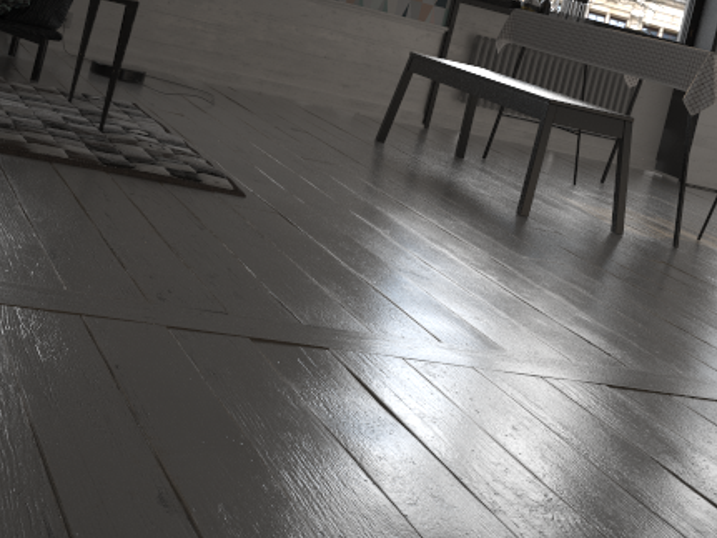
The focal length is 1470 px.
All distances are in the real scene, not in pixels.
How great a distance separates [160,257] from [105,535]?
160 centimetres

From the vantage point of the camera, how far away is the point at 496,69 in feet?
28.9

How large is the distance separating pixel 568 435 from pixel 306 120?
4.70 m

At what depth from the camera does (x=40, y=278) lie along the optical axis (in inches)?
116

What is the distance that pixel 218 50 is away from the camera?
317 inches

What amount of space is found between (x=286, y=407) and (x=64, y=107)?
3.19 meters

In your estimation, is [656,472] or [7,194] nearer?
[656,472]

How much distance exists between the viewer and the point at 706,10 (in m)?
9.13

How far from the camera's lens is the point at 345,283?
3.57 meters

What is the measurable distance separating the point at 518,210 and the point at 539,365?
248cm

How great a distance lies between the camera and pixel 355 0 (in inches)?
324

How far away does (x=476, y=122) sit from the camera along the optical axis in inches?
353

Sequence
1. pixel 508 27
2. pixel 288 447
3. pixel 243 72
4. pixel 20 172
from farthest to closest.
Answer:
1. pixel 243 72
2. pixel 508 27
3. pixel 20 172
4. pixel 288 447

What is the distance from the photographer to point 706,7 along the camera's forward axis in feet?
30.0

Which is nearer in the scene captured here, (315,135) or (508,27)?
(315,135)

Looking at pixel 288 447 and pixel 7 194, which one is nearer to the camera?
pixel 288 447

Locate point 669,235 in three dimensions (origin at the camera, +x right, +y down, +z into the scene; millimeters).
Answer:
(1302, -130, 6143)

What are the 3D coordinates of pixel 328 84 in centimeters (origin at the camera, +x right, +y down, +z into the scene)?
(-17, -103, 830)

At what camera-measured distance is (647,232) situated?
6.06 m

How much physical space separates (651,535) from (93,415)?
84 cm

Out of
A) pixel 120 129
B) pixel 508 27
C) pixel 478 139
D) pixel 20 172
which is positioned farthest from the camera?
pixel 478 139

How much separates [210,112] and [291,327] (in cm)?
368

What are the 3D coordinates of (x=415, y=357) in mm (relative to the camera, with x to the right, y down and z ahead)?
(115, 173, 3011)
